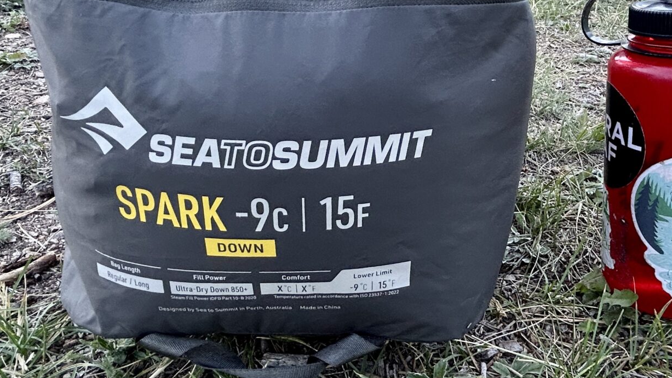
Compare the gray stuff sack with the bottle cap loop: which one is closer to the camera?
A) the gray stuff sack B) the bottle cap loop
A
